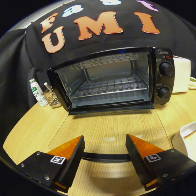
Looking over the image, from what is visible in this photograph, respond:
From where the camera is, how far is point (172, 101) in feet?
0.694

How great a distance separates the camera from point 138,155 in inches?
2.78

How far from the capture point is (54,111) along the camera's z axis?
347 millimetres

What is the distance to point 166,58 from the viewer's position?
0.439 ft

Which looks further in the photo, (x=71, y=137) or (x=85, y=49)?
(x=85, y=49)

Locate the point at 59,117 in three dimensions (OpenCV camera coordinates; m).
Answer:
(-0.144, 0.080, 0.303)

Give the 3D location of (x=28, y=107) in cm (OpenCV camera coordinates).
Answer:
(-76.8, 11.1, 74.6)

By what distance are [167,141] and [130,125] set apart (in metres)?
0.104

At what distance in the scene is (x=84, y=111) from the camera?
10.03 inches

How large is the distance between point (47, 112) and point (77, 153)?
1.090 feet

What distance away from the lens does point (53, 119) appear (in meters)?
0.300

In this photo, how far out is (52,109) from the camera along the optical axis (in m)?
0.359

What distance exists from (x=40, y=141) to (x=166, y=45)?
93.5cm

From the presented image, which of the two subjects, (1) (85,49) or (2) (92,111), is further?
(1) (85,49)

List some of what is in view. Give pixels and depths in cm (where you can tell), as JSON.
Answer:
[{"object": "white appliance", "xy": [181, 74]}, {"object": "toaster oven", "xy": [115, 79]}, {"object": "wire holder", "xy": [53, 98]}, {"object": "white dish", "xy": [185, 133]}, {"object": "wooden table", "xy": [36, 128], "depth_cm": 28.3}, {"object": "small bottle", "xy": [38, 92], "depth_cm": 39.0}]

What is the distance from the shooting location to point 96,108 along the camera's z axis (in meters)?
0.252

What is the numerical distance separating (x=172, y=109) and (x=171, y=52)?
17.9 cm

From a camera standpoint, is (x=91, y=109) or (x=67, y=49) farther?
(x=67, y=49)
